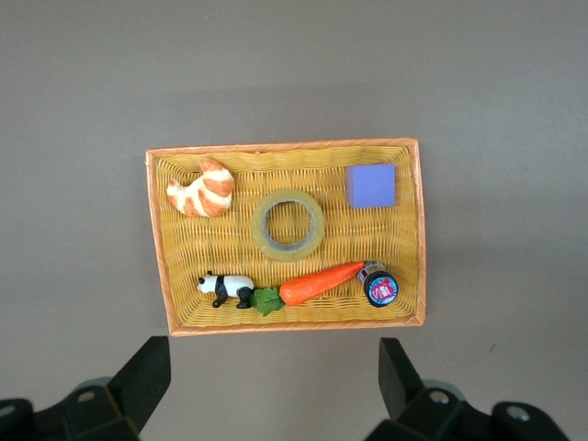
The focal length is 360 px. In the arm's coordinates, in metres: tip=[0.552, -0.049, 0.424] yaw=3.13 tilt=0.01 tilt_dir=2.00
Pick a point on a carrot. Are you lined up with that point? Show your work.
Carrot: pixel (299, 289)
Going straight down, the gripper lands at: (289, 236)
Gap right in the image ≈ 0.014 m
Gap up in the image ≈ -0.080 m
Image right, in the arm's axes = (cos(yaw), sin(yaw)) = (cos(3.13), sin(3.13)) = (-1.000, 0.012)
Image up, in the arm's axes = (-sin(yaw), cos(yaw)) = (-0.012, -1.000)
Move = gap right · image right + gap up · image up = 0.014 · (-1.000, 0.012) + (-0.080) · (-0.012, -1.000) = (-0.013, 0.080) m
New position = tip + move = (0.552, -0.049) + (-0.013, 0.080) = (0.539, 0.031) m
Length of the move = √((-0.013)² + 0.080²) = 0.081 m
Lined up (within 0.02 m)? 0.081 ≥ 0.02, so no
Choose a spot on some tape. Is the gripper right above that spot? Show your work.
Tape: pixel (278, 252)
Going straight down, the gripper lands at: (289, 236)
Gap right in the image ≈ -0.016 m
Gap up in the image ≈ -0.016 m
Image right, in the arm's axes = (cos(yaw), sin(yaw)) = (cos(3.13), sin(3.13)) = (-1.000, 0.012)
Image up, in the arm's axes = (-sin(yaw), cos(yaw)) = (-0.012, -1.000)
Move = gap right · image right + gap up · image up = -0.016 · (-1.000, 0.012) + (-0.016) · (-0.012, -1.000) = (0.016, 0.016) m
New position = tip + move = (0.552, -0.049) + (0.016, 0.016) = (0.568, -0.033) m
Length of the move = √(0.016² + 0.016²) = 0.023 m
Lined up (within 0.02 m)? 0.023 ≥ 0.02, so no
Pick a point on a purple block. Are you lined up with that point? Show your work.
Purple block: pixel (370, 188)
Going straight down, the gripper lands at: (289, 236)
Gap right in the image ≈ 0.119 m
Gap up in the image ≈ 0.077 m
Image right, in the arm's axes = (cos(yaw), sin(yaw)) = (cos(3.13), sin(3.13)) = (-1.000, 0.012)
Image up, in the arm's axes = (-sin(yaw), cos(yaw)) = (-0.012, -1.000)
Move = gap right · image right + gap up · image up = 0.119 · (-1.000, 0.012) + 0.077 · (-0.012, -1.000) = (-0.120, -0.076) m
New position = tip + move = (0.552, -0.049) + (-0.120, -0.076) = (0.432, -0.125) m
Length of the move = √((-0.120)² + (-0.076)²) = 0.142 m
Lined up (within 0.02 m)? 0.142 ≥ 0.02, so no
